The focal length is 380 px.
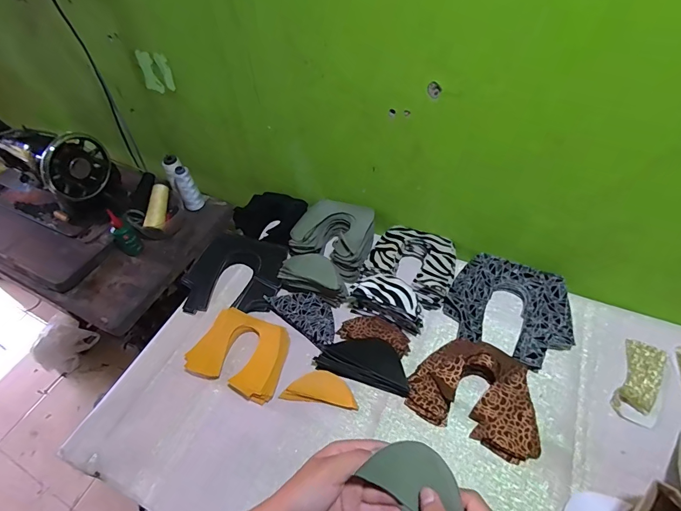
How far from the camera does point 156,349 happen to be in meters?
0.677

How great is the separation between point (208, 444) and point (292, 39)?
2.154 feet

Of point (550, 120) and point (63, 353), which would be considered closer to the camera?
point (550, 120)

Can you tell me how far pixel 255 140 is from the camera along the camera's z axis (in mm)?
791

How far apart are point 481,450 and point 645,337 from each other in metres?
0.352

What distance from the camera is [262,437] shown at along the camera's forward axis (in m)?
0.588

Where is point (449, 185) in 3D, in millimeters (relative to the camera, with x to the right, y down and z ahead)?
(188, -123, 669)

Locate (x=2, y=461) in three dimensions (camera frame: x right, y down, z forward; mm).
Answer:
(-1201, 731, 1311)

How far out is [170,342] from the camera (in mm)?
690

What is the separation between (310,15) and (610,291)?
66.6 cm

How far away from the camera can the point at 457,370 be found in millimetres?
600

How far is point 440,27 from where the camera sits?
496 mm

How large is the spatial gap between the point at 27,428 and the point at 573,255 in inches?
72.84

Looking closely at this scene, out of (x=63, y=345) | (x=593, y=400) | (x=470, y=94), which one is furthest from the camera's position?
(x=63, y=345)

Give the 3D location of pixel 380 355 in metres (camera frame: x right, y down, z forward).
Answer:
(0.064, 0.164, 0.632)

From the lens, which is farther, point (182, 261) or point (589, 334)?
point (182, 261)

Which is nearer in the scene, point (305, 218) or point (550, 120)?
point (550, 120)

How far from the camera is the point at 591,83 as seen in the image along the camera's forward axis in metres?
0.485

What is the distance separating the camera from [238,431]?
595 mm

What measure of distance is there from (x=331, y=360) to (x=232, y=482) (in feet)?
0.739

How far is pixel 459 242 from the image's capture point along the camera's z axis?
0.771 m

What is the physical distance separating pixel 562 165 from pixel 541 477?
0.440 m

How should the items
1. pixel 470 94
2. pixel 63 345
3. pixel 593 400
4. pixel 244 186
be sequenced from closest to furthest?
1. pixel 470 94
2. pixel 593 400
3. pixel 244 186
4. pixel 63 345
